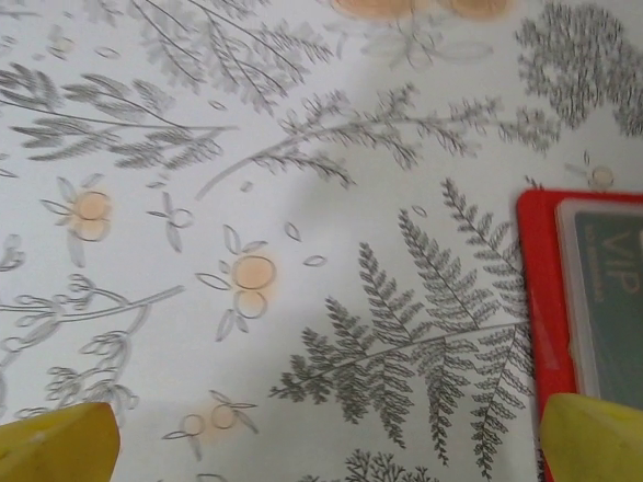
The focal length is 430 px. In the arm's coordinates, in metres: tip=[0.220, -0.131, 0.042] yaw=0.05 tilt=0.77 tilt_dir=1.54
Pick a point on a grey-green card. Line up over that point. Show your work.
Grey-green card: pixel (619, 298)
Going straight down, the gripper lands at: (319, 415)
Gap right in the image ≈ 0.091 m
Gap up in the image ≈ 0.033 m
Image right, in the arm's axes = (cos(yaw), sin(yaw)) = (cos(0.05), sin(0.05)) = (0.999, 0.050)
Image up, in the arm's axes = (-sin(yaw), cos(yaw)) = (-0.050, 0.999)
Move = gap right × image right + gap up × image up = 0.091 × (0.999, 0.050) + 0.033 × (-0.050, 0.999) = (0.089, 0.038) m
Target = tip + move = (0.220, -0.131) + (0.089, 0.038) = (0.309, -0.093) m
Distance to move = √(0.089² + 0.038²) = 0.097 m
Lined up already (within 0.02 m)? 0.097 ≥ 0.02, so no
